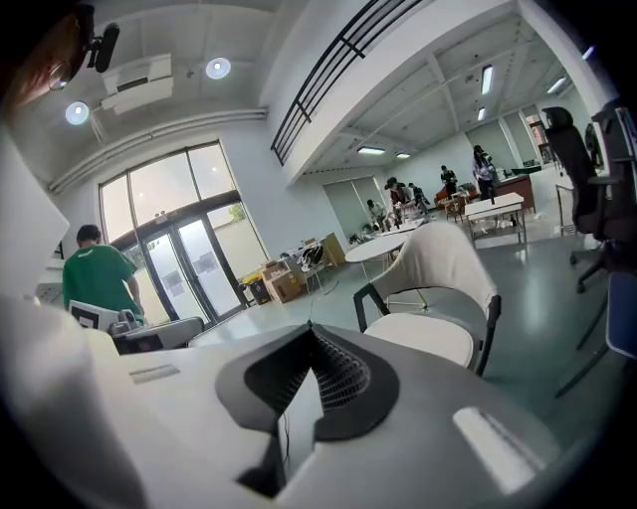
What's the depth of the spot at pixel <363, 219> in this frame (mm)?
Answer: 5262 mm.
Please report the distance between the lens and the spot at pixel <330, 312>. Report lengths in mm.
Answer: 1776 mm.
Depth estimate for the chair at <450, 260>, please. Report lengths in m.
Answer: 0.457 m.
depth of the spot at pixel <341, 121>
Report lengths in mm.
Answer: 1910 mm.
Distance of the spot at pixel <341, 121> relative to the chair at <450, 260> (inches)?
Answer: 98.3 in.
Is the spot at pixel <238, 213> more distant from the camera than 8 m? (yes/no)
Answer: No.
